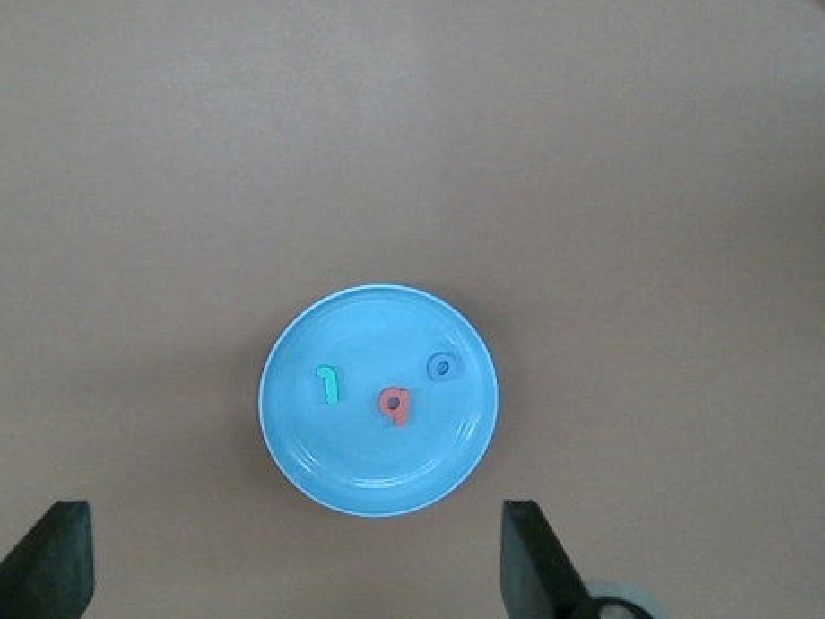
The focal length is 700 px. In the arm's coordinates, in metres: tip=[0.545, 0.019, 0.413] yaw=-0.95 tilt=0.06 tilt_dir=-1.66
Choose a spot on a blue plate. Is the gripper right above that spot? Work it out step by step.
Blue plate: at (379, 381)
Where the gripper would land: (307, 264)
Offset right in the picture ≈ 0.058 m
Offset up in the picture ≈ -0.101 m
Picture right, in the arm's axes = (cos(yaw), sin(yaw)) = (cos(-0.95), sin(-0.95)) = (0.582, -0.813)
Picture up, in the arm's axes = (-sin(yaw), cos(yaw)) = (0.813, 0.582)
Move = offset right × picture right + offset up × picture up = 0.058 × (0.582, -0.813) + (-0.101) × (0.813, 0.582) = (-0.048, -0.106) m
New position = tip + move = (0.545, 0.019) + (-0.048, -0.106) = (0.497, -0.087) m
Length of the move = √((-0.048)² + (-0.106)²) = 0.116 m
Lined up (within 0.02 m)? 0.116 ≥ 0.02, so no
